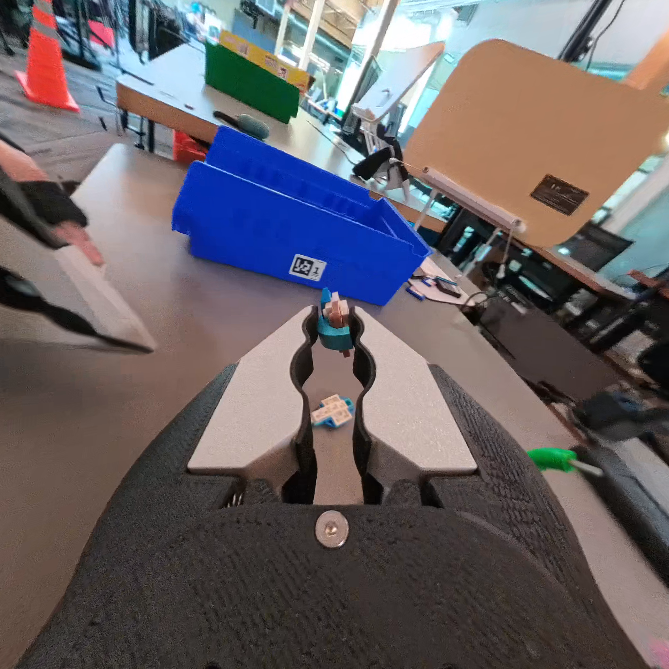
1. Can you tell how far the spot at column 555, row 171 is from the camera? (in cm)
45.1
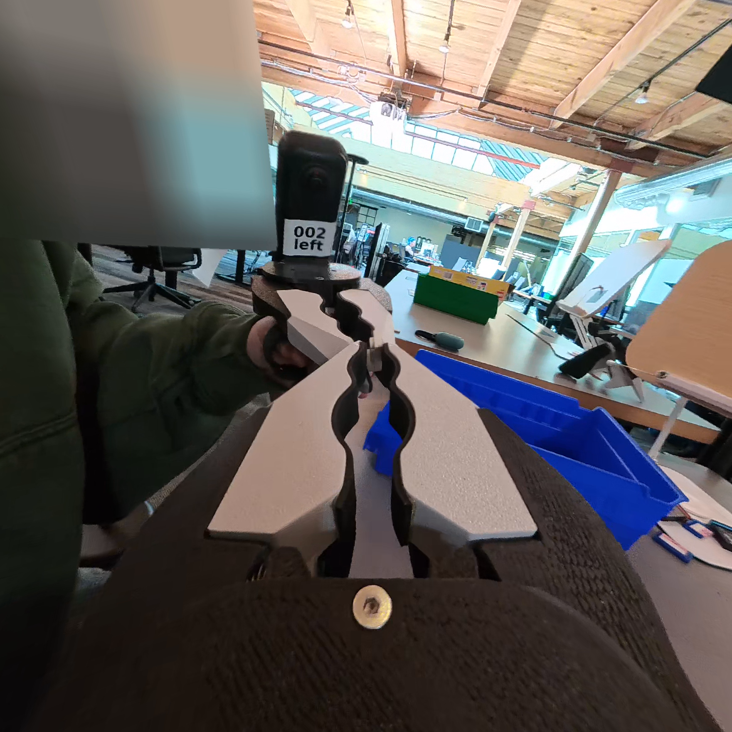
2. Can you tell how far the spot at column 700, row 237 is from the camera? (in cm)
476.1
